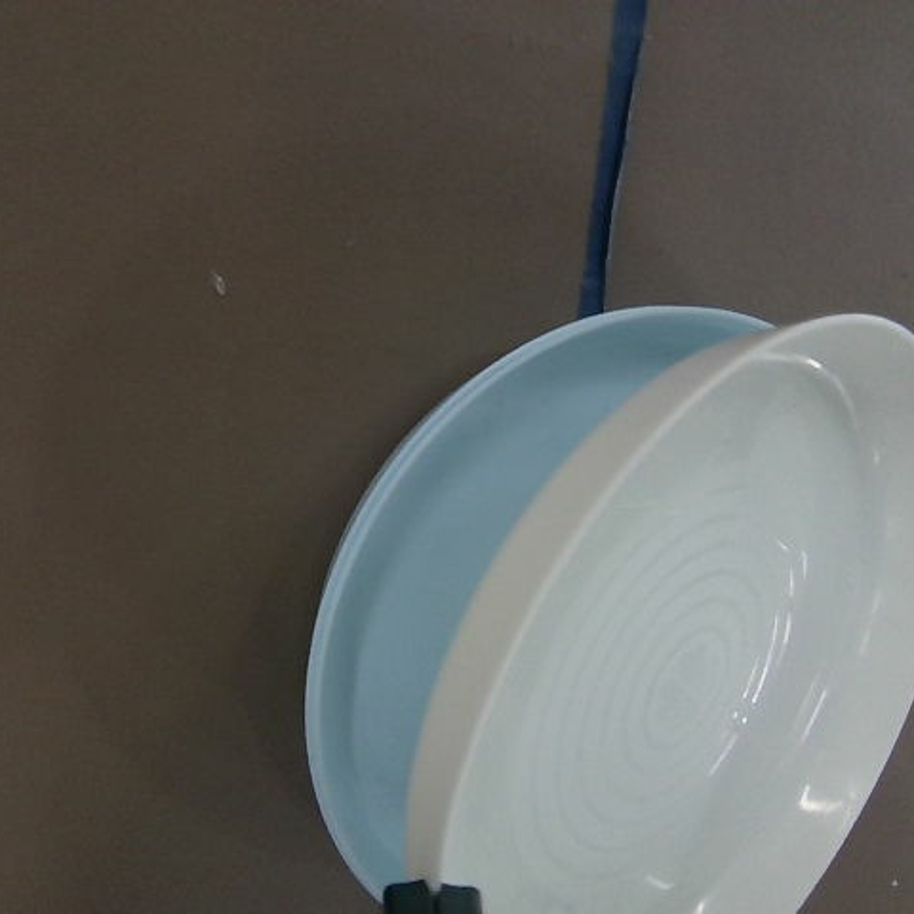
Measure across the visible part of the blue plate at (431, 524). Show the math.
Physical size ≈ 14.1 cm
Edge pixels: (316, 791), (633, 309)
Size in the image = sqrt((633 - 316)^2 + (791 - 309)^2) = 577 px
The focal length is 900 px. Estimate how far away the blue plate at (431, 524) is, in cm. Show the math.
Depth = focal length * physical size / size in the image = 900 * 14.1 / 577 = 22.0 cm
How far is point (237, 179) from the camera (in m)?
0.20
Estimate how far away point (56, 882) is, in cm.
21.4
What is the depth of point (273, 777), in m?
0.23
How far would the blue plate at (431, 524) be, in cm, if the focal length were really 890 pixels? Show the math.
Depth = focal length * physical size / size in the image = 890 * 14.1 / 577 = 21.7 cm
